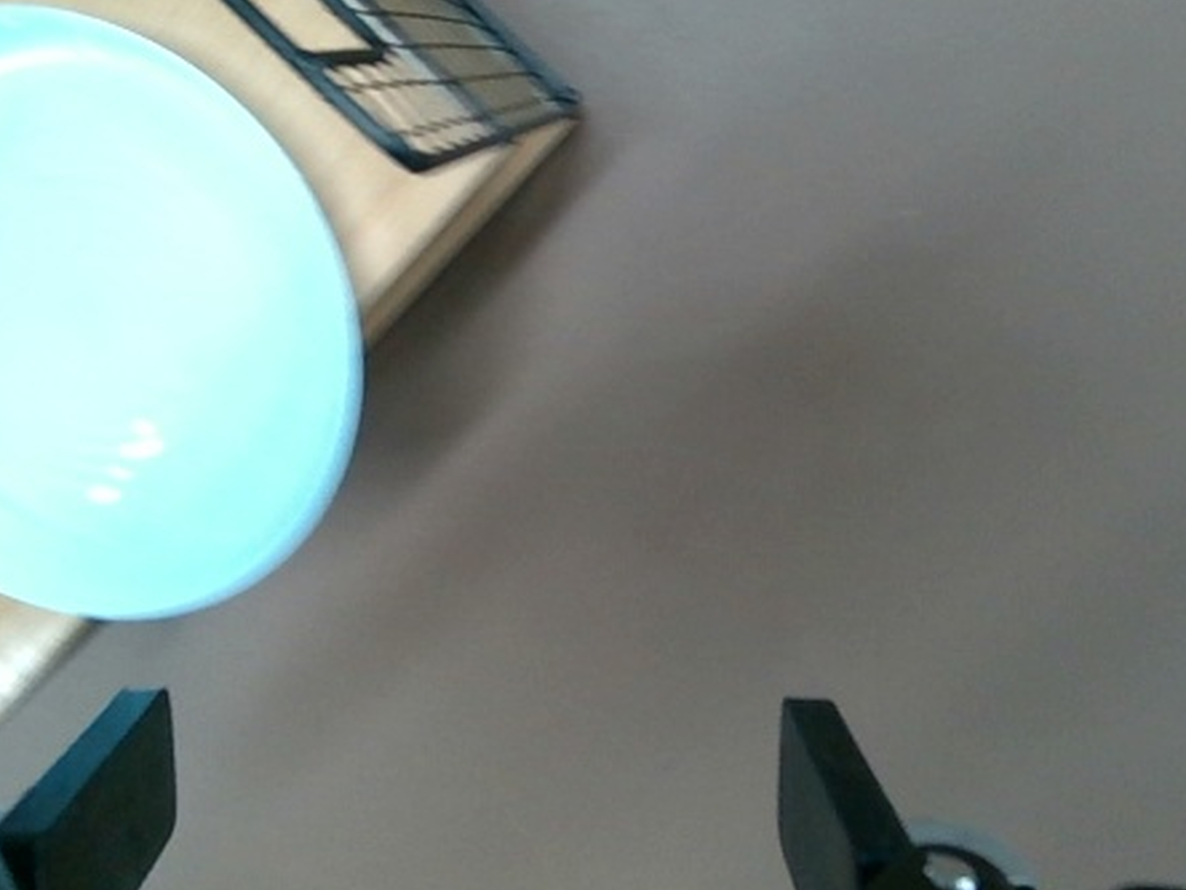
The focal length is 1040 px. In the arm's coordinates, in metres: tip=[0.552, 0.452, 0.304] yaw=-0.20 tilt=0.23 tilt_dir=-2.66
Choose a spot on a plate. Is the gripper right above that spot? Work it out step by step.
Plate: at (62, 306)
Spot straight below the gripper: (647, 299)
Error right in the image: about -0.168 m
Error up in the image: about 0.031 m
Image right, in the arm's axes = (cos(yaw), sin(yaw)) = (cos(-0.20), sin(-0.20)) = (0.980, -0.199)
Image up, in the arm's axes = (-sin(yaw), cos(yaw)) = (0.199, 0.980)
Move = error right * image right + error up * image up = -0.168 * (0.980, -0.199) + 0.031 * (0.199, 0.980) = (-0.158, 0.064) m
New position = tip + move = (0.552, 0.452) + (-0.158, 0.064) = (0.394, 0.516) m
Distance to move = sqrt((-0.158)^2 + 0.064^2) = 0.170 m
Lined up (within 0.02 m)? 0.170 >= 0.02, so no
